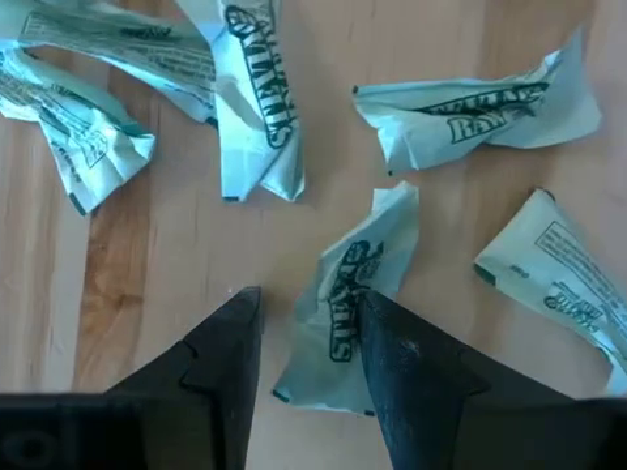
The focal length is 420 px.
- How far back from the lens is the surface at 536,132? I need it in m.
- About 0.111 m
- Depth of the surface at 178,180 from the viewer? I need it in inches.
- About 4.0 in
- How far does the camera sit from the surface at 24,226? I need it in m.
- About 0.097 m
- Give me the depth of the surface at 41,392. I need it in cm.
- About 9.9 cm
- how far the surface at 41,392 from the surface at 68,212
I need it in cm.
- About 4.6 cm
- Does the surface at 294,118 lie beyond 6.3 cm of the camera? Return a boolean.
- True
